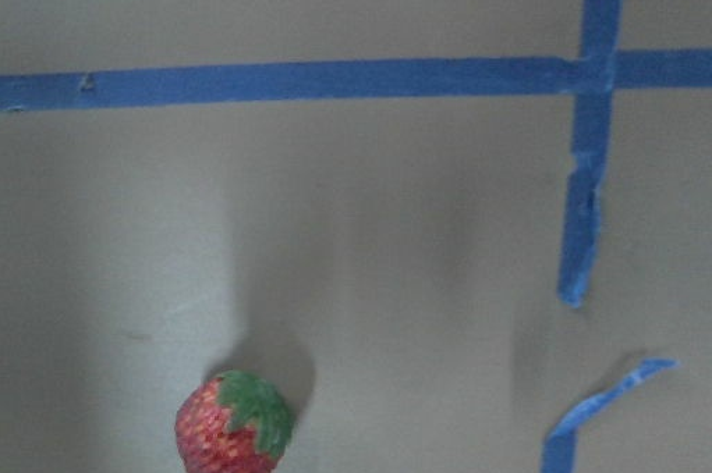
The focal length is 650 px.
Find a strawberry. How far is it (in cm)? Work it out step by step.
Position in the image: (236, 420)
Opposite edges: (176, 429), (291, 429)
Apparent size = 291 - 176 = 115 px
Actual size ≈ 3.2 cm
Distance from the camera = focal length * actual size / apparent size = 650 * 3.2 / 115 = 18.1 cm
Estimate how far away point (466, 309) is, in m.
0.19
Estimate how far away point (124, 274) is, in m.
0.19
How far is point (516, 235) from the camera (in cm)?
18.1
